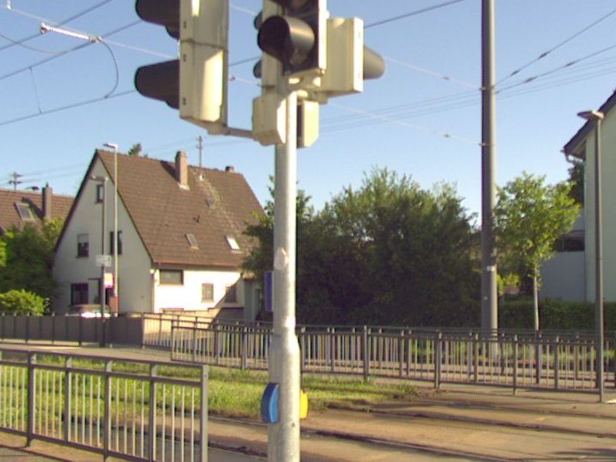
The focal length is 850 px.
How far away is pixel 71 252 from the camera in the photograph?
50168 millimetres

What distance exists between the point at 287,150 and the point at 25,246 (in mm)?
46438

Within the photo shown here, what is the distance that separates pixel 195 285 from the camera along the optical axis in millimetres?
47656

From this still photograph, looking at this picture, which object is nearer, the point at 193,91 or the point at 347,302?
the point at 193,91

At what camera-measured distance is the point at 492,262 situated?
2292 cm

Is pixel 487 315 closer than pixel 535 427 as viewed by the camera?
No

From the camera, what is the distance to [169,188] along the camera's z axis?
167 ft

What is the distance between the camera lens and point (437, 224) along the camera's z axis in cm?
2914

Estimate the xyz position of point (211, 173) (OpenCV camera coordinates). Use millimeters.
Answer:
(-6227, -3561, 55456)

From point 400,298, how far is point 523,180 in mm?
7982

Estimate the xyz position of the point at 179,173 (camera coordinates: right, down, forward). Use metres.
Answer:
(-7.79, -3.37, 51.93)

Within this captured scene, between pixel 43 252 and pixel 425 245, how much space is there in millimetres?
27470

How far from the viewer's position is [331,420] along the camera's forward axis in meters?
10.5

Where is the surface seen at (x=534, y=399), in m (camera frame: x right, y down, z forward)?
(3.43, 2.48, 12.70)

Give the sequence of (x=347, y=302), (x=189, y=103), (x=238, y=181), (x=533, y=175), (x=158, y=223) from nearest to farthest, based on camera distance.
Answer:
(x=189, y=103) → (x=533, y=175) → (x=347, y=302) → (x=158, y=223) → (x=238, y=181)

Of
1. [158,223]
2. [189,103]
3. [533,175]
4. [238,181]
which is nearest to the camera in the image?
[189,103]

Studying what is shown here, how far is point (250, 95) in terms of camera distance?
176 inches

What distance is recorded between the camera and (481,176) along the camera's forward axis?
23178mm

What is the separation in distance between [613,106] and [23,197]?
157 feet

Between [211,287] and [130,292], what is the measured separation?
4.68m

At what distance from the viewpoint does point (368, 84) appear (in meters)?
4.42

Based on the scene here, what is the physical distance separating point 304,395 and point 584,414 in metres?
4.05

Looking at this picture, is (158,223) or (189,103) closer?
(189,103)
